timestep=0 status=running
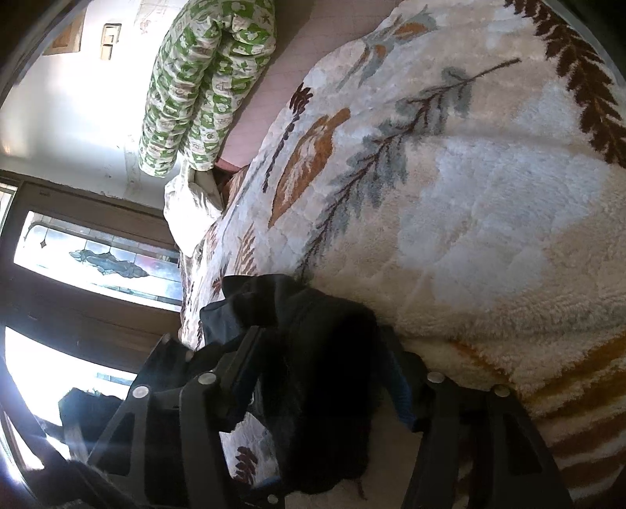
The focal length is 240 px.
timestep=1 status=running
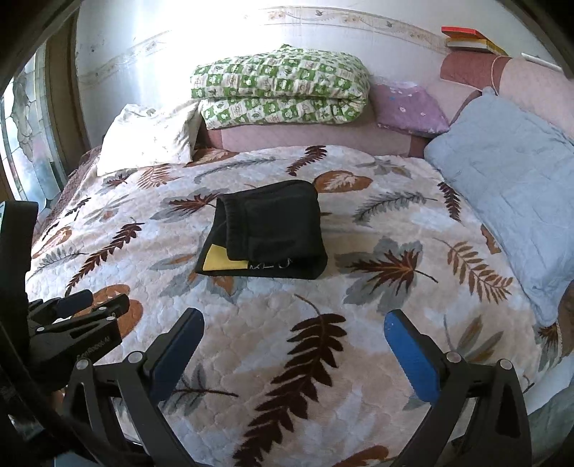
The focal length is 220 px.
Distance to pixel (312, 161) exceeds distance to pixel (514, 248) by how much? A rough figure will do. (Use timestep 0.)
Something like 16 cm.
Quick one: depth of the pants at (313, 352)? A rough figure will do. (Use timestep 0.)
Roughly 11 cm.
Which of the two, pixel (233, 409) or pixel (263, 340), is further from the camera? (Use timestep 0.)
Pixel (263, 340) is the more distant one.
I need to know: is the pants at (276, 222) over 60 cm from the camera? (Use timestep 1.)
no
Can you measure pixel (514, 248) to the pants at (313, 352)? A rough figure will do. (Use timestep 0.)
That's roughly 10 cm.
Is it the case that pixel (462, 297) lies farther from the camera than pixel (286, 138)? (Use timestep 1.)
no
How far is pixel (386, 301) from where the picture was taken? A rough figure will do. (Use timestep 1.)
Around 25 cm.
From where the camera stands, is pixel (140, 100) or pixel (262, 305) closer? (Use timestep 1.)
Pixel (262, 305) is nearer.
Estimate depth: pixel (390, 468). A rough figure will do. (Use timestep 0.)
It's roughly 9 cm from the lens.
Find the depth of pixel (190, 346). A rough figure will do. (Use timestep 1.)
Somewhere near 9 cm.
